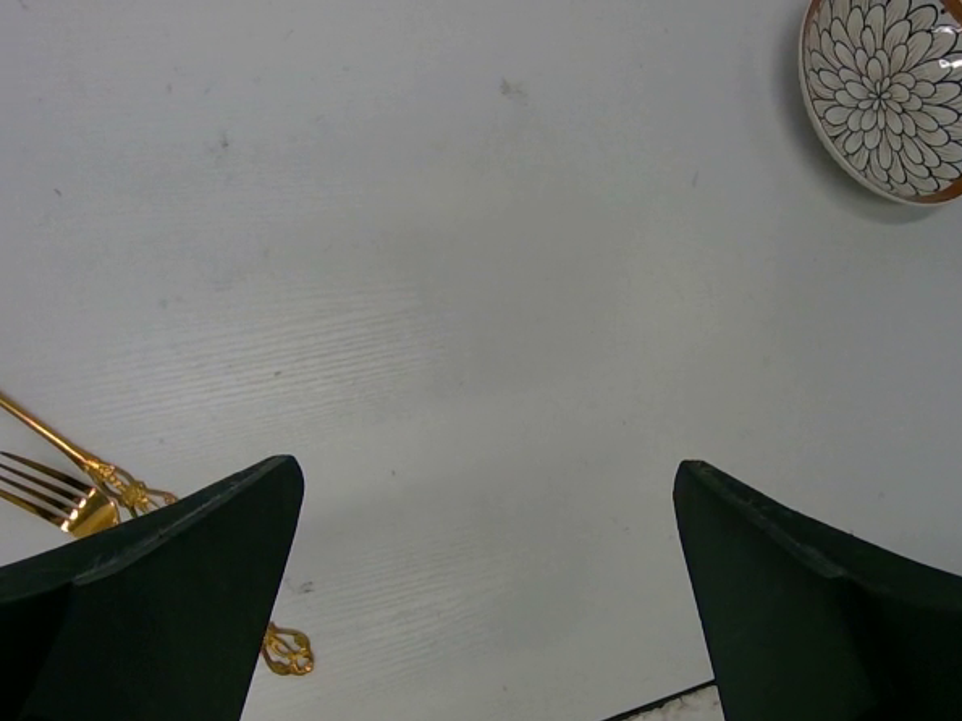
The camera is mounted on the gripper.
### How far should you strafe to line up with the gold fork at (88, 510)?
22.8 centimeters left.

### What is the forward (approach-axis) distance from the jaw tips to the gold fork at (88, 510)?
8.9 centimeters.

